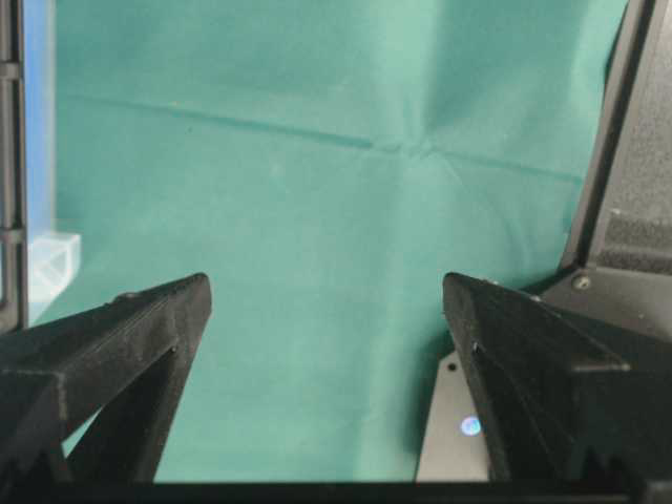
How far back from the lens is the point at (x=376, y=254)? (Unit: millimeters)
Its depth is about 361 millimeters.
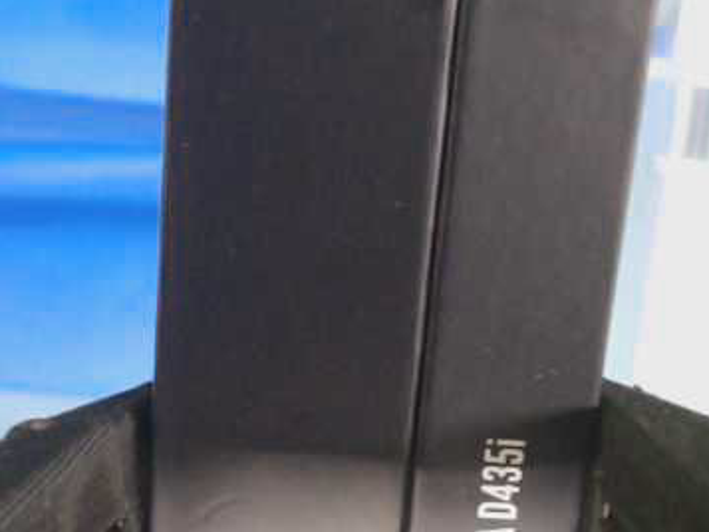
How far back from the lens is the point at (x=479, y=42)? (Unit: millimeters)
Its depth is about 132 millimeters.
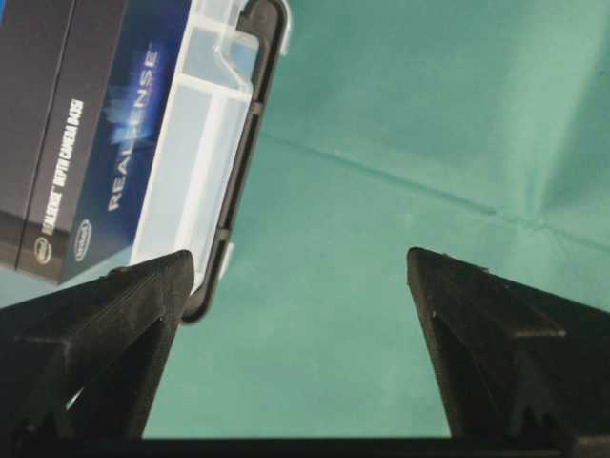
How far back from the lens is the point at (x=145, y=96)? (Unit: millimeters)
Its depth is about 308 millimeters.
